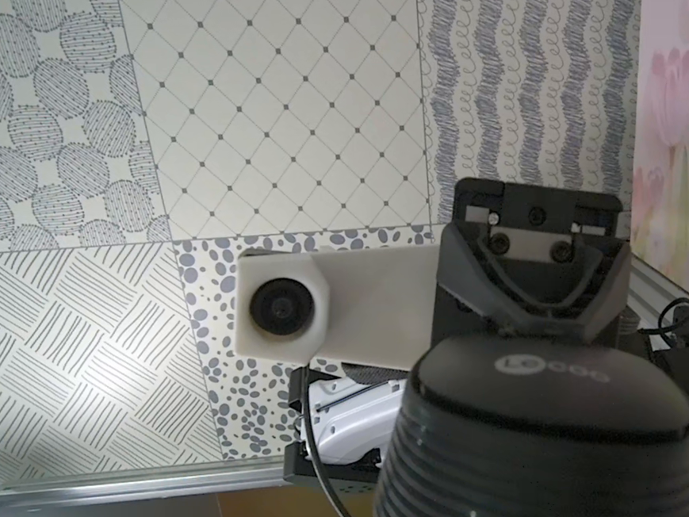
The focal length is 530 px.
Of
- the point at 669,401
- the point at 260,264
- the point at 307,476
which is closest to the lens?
the point at 669,401

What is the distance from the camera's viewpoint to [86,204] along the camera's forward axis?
2.532 feet

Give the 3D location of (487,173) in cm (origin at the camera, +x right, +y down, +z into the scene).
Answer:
(19.4, -10.6, 70.1)

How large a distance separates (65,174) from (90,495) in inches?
17.52

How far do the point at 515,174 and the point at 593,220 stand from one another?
1.726 ft

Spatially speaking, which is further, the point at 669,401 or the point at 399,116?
the point at 399,116

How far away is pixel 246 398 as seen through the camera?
82.5cm

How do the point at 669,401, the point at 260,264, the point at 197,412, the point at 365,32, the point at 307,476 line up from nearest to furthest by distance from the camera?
the point at 669,401
the point at 260,264
the point at 307,476
the point at 365,32
the point at 197,412

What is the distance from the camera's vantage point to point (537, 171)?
69.0 centimetres

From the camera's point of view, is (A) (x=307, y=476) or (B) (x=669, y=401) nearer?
(B) (x=669, y=401)

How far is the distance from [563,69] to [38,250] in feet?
2.33

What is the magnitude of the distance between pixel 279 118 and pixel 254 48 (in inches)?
3.01

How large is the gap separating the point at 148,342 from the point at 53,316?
0.12 meters

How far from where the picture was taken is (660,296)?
21.23 inches

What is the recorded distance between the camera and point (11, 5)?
0.72 meters

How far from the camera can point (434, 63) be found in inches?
26.63

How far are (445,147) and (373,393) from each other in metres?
0.38

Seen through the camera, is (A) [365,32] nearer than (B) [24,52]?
Yes

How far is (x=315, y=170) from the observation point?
727 millimetres

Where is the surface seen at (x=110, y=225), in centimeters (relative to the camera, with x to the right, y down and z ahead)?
(-28.6, -3.4, 77.5)

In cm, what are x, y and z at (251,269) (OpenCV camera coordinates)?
(-3.1, 0.5, 20.4)

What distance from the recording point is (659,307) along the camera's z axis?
1.774ft

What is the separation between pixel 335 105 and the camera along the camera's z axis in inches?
27.69
